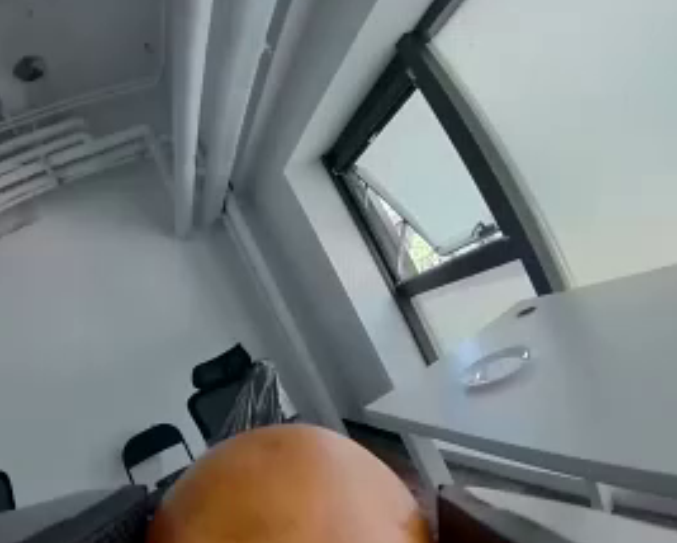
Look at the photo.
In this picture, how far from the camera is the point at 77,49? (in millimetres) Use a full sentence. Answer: In this image, the depth of the point at 77,49 is roughly 2044 mm.
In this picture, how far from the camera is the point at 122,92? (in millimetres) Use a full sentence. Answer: In this image, the depth of the point at 122,92 is roughly 2489 mm.
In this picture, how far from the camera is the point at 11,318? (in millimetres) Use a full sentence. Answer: In this image, the depth of the point at 11,318 is roughly 2234 mm.
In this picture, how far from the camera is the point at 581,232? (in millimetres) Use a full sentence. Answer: In this image, the depth of the point at 581,232 is roughly 1230 mm.
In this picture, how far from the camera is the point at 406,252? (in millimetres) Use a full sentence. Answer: In this image, the depth of the point at 406,252 is roughly 2241 mm.
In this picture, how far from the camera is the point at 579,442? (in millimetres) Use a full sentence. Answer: In this image, the depth of the point at 579,442 is roughly 388 mm.
